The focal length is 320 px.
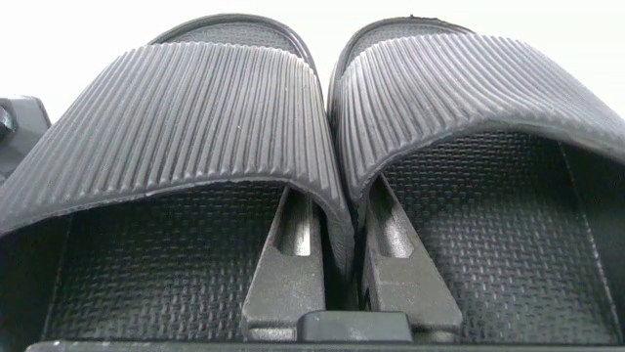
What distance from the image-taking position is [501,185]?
13.8cm

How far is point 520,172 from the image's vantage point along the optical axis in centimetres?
13.7

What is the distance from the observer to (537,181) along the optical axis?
13.6 cm

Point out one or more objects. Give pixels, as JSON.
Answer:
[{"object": "footbeds", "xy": [145, 254]}]

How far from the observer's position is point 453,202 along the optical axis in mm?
132

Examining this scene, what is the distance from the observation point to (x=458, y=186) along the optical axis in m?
0.13

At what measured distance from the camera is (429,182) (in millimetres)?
130

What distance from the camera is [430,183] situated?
13.0cm
